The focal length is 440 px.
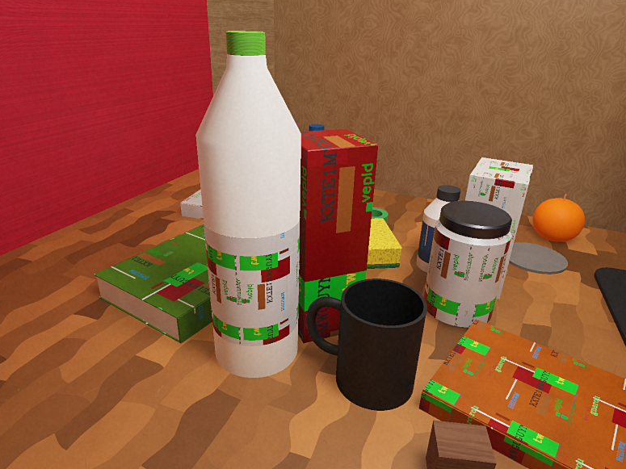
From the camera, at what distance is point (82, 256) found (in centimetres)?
64.7

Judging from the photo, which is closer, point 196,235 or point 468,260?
point 468,260

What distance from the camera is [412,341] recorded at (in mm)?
381

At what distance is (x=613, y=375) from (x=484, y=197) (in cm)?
22.5

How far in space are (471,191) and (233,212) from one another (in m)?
0.31

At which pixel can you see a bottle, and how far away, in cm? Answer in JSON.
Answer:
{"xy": [251, 213], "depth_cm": 36.2}

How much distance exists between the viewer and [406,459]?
0.36 meters

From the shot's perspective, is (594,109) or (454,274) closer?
(454,274)

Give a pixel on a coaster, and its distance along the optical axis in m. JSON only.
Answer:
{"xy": [537, 258], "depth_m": 0.670}

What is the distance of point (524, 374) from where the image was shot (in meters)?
0.42

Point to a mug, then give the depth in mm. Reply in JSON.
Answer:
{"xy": [371, 347], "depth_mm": 378}

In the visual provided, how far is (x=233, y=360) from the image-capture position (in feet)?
1.43

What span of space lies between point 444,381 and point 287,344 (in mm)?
152

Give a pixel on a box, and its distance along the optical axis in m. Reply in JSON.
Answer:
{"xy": [333, 219], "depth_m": 0.433}

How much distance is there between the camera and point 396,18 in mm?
1098

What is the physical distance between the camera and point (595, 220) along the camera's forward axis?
1094 mm

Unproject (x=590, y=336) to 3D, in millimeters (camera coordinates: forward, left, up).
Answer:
(514, -320, -117)

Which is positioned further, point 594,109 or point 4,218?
point 594,109

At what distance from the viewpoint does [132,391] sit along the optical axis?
0.42m

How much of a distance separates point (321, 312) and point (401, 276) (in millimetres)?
185

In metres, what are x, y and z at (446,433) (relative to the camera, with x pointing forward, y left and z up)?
(0.336, -0.100, -0.150)
